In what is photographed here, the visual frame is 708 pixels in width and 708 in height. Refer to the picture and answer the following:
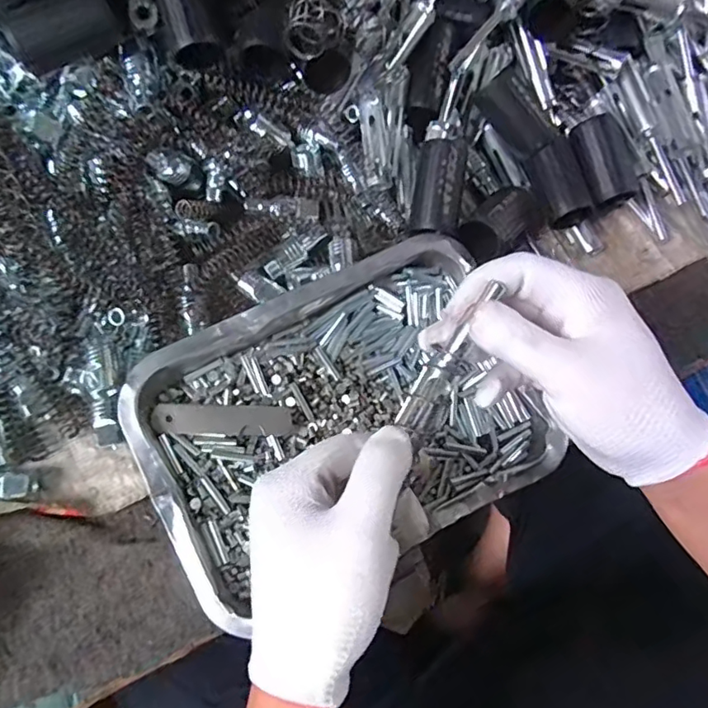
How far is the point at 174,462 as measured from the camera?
1.136ft

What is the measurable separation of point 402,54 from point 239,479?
0.316 meters

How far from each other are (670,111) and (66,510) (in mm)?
505

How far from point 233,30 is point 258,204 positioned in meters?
0.108

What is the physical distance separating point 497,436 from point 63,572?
295mm

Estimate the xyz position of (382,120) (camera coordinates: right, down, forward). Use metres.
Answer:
(0.021, -0.170, 0.392)

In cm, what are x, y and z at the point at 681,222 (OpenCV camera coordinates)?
(25.7, -10.3, 42.3)

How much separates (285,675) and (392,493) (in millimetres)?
87

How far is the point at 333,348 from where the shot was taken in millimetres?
374

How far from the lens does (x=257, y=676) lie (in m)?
0.231

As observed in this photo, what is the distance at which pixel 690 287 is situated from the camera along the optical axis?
41.5 cm

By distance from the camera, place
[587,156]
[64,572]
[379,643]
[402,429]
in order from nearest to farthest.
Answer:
[402,429] < [64,572] < [587,156] < [379,643]

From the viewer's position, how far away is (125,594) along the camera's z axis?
339 mm

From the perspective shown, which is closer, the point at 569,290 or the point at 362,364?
the point at 569,290

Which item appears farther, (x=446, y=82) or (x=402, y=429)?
(x=446, y=82)

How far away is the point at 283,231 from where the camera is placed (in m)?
0.384

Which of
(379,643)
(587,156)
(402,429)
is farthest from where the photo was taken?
(379,643)

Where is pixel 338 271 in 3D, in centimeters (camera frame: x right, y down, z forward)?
(-1.1, -5.7, 37.2)

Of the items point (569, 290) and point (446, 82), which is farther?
point (446, 82)

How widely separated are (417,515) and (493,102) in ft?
0.986

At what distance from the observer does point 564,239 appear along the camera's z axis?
0.421 metres

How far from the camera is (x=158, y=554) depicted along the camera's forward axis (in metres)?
0.347

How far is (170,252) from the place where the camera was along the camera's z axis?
1.197 ft
